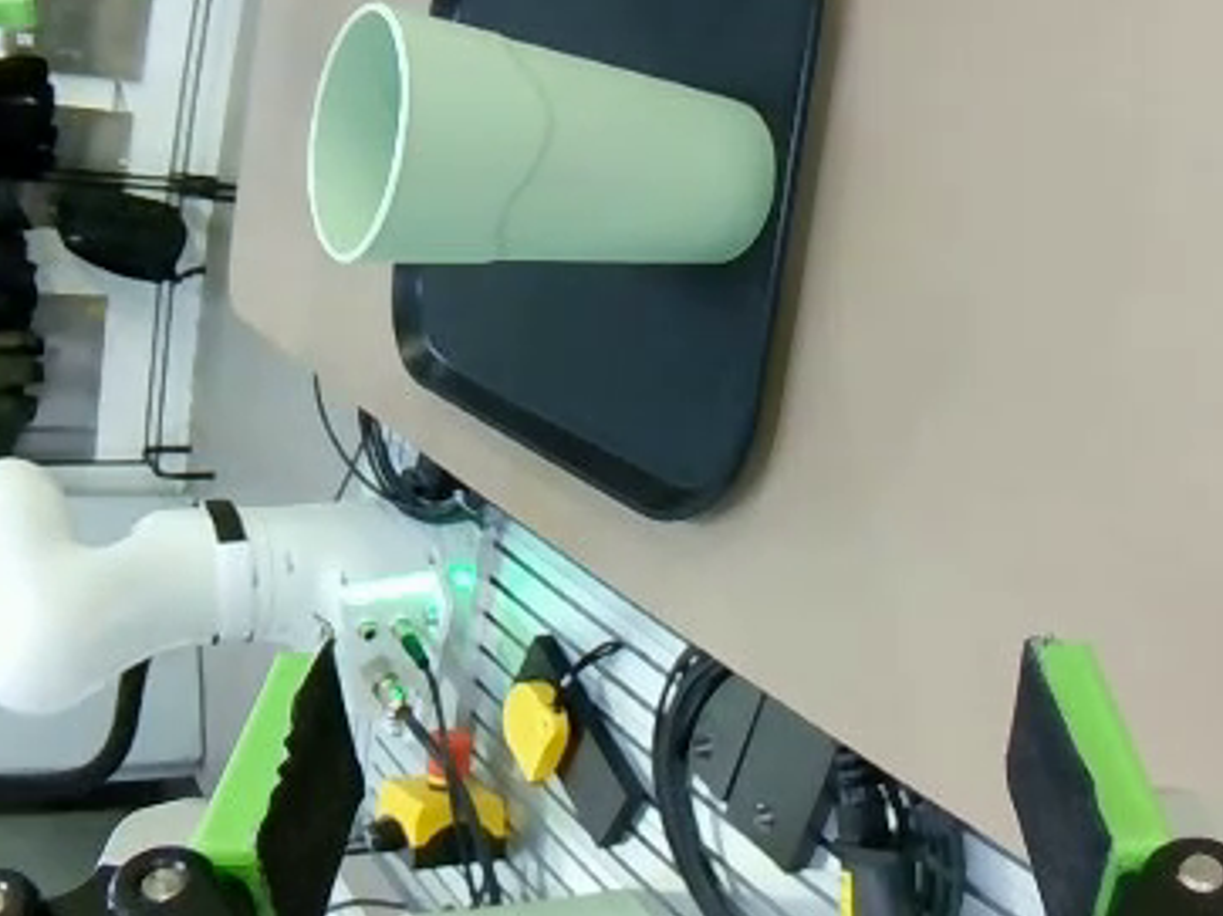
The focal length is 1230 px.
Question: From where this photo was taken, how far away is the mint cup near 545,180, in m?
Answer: 0.400 metres

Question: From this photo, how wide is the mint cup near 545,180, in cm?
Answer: 7.4 centimetres

